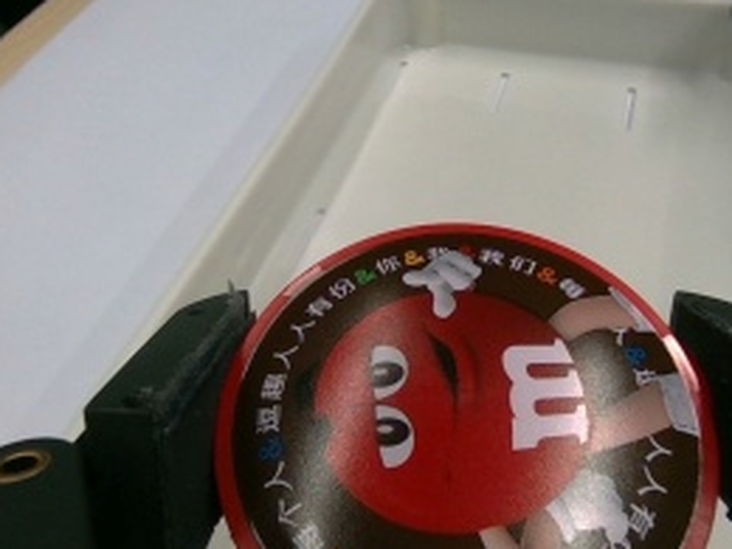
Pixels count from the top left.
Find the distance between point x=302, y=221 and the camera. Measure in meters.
0.266 m
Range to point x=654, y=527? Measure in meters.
0.067 m
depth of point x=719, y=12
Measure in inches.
10.9 in
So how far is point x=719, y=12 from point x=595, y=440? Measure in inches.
11.2 in
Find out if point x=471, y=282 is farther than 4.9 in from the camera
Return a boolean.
False
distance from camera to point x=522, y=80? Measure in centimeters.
31.4 cm
